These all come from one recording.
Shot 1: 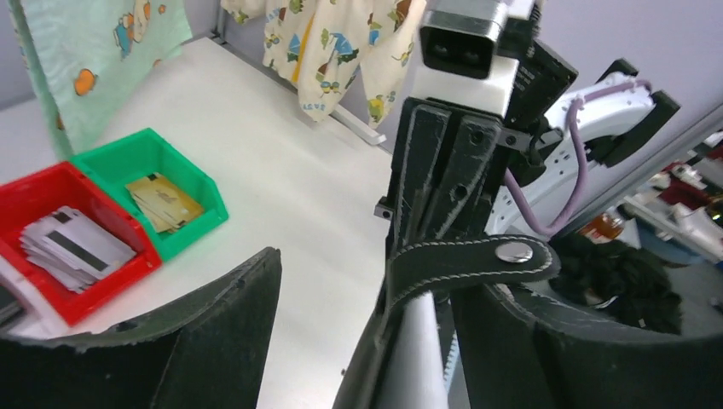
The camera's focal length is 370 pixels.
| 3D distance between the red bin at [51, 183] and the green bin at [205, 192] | 18.5 cm |
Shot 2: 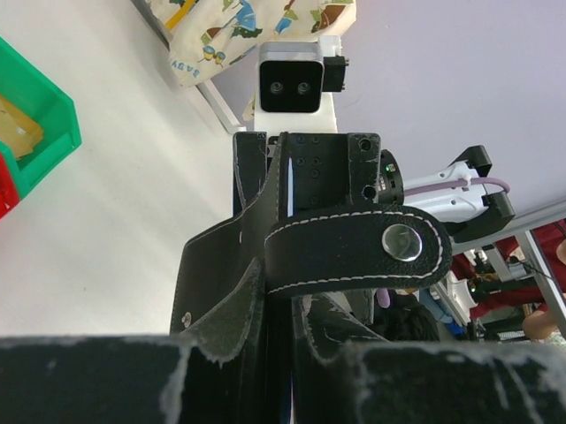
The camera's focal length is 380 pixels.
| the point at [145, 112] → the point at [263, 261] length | 60.8 cm |
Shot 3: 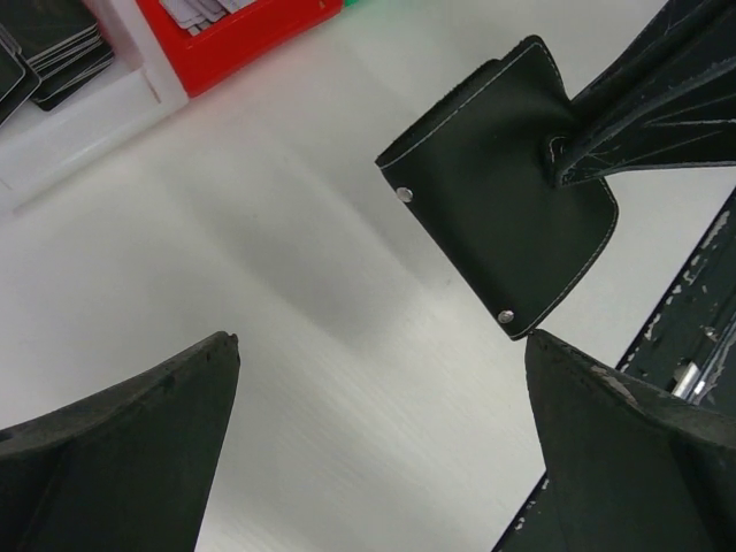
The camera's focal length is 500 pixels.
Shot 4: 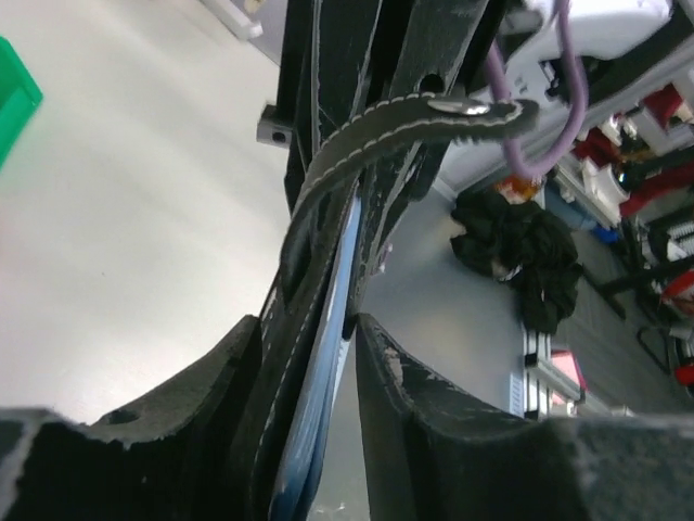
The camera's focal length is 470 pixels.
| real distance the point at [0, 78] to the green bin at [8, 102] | 3.1 cm |
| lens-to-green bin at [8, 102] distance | 41.7 cm |
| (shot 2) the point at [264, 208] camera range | 15.0 cm |
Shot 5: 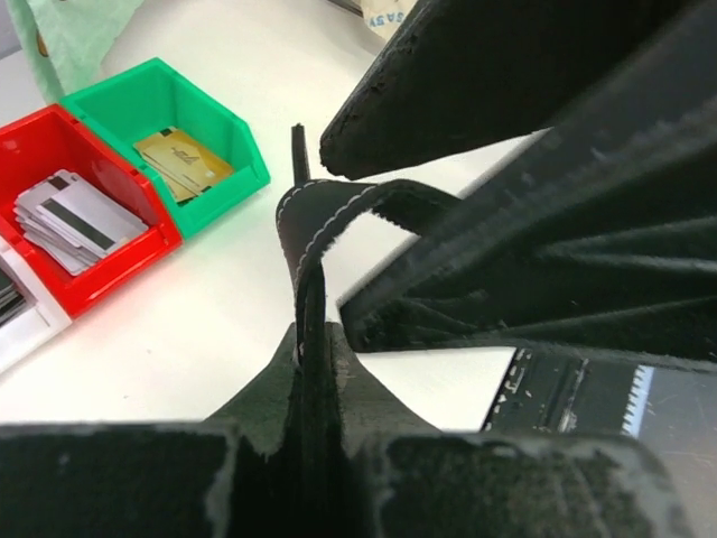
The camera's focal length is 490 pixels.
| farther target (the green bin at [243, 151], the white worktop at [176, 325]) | the green bin |
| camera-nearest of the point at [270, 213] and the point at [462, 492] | the point at [462, 492] |
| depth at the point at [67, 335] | 40.4 cm |
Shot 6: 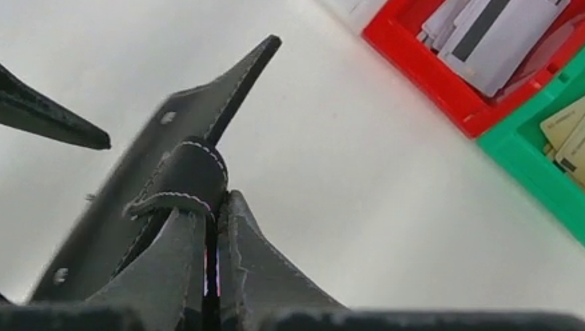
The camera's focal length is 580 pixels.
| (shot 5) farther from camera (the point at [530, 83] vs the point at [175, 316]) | the point at [175, 316] |
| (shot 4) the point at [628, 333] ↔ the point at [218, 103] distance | 380.7 cm |
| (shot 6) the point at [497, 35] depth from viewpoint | 47.4 cm |
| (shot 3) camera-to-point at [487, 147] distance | 18.6 cm |
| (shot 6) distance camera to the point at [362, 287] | 46.6 cm |
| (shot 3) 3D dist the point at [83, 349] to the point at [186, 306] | 6.0 cm |
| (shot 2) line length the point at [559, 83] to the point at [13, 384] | 86.4 cm |
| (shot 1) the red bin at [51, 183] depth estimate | 47.1 cm |
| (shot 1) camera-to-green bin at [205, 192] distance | 56.5 cm |
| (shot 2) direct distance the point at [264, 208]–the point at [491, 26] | 71.7 cm |
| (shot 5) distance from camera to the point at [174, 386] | 40.2 cm |
